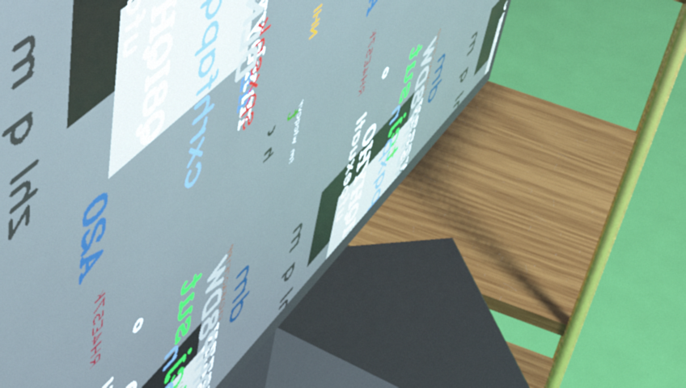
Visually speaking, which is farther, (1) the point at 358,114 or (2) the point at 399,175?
(2) the point at 399,175

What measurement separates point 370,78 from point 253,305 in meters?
0.107

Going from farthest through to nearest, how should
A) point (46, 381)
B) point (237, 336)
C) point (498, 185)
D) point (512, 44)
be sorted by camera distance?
point (512, 44), point (498, 185), point (237, 336), point (46, 381)

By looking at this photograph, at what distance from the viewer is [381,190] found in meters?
0.695

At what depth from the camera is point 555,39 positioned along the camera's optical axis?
273.3 centimetres

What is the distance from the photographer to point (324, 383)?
759mm

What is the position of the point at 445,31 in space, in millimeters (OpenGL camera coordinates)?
(49, 78, -679)

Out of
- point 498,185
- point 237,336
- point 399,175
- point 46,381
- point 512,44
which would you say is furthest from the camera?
point 512,44

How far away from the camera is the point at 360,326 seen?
0.811 metres

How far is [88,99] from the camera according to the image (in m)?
0.376

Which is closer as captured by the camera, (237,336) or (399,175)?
(237,336)

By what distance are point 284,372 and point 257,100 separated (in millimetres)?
299

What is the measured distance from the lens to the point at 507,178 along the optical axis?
50.45 inches

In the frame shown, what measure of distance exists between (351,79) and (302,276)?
0.333ft

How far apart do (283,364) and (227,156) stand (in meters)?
0.297

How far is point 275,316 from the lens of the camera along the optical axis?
2.032ft

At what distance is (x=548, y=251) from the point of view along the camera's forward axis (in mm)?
1211

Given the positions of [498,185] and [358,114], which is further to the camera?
[498,185]

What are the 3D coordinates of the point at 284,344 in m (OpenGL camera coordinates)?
(-0.032, -0.082, -0.776)

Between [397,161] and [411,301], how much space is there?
15.7cm

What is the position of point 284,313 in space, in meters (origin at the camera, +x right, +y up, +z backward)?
(-0.026, -0.053, -0.632)

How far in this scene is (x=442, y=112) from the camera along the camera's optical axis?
74.2 centimetres

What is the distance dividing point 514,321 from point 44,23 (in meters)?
1.803
